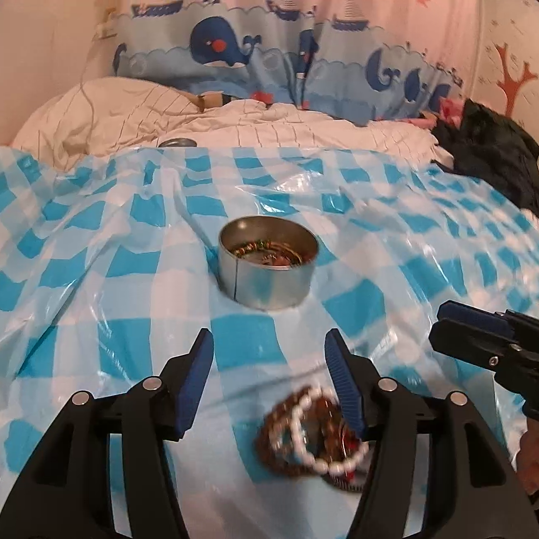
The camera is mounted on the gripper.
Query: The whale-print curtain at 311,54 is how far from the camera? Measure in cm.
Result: Depth: 72.6 centimeters.
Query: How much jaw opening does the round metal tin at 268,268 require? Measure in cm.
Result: 8.9 centimeters wide.
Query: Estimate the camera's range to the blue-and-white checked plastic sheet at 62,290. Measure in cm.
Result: I'd estimate 19.1 centimeters.
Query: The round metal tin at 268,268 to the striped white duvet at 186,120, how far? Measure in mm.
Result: I'd say 722 millimeters.
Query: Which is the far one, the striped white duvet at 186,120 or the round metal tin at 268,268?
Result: It's the striped white duvet.
